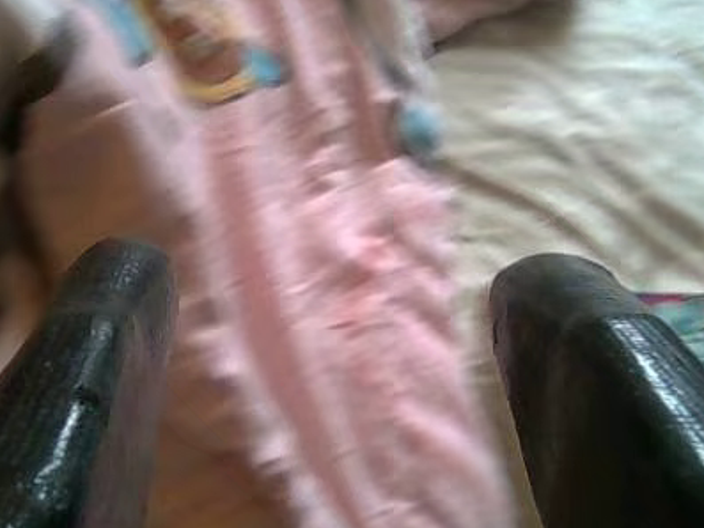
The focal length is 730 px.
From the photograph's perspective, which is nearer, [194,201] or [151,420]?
[151,420]

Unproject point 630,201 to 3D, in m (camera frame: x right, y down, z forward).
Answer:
(0.170, -0.039, 0.456)

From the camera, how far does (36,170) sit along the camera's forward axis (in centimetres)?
20.1

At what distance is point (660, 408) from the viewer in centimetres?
6.6

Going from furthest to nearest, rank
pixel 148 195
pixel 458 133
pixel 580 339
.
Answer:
pixel 458 133 → pixel 148 195 → pixel 580 339

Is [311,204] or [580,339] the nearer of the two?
[580,339]

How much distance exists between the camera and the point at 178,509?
0.23 metres

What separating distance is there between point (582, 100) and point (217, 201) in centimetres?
32.5

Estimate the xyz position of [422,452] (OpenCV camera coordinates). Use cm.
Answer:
(2.7, 7.3, 28.4)

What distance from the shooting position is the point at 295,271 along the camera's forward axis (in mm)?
313

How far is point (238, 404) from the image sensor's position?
0.23 meters

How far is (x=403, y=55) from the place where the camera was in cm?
41.1

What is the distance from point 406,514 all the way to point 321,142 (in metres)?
0.19

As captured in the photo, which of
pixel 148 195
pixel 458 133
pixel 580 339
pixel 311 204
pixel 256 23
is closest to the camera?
pixel 580 339

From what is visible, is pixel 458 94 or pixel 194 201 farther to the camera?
pixel 458 94

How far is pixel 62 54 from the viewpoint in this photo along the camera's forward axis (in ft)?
0.62

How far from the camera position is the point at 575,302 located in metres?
0.09

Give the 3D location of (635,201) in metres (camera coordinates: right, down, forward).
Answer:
(0.174, -0.039, 0.457)

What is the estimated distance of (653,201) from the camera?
46.3 centimetres

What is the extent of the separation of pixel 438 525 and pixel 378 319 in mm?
90

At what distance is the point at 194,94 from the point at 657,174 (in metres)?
0.32

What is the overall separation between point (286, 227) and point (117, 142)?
13.0 cm

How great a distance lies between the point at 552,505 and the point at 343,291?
23.9 centimetres
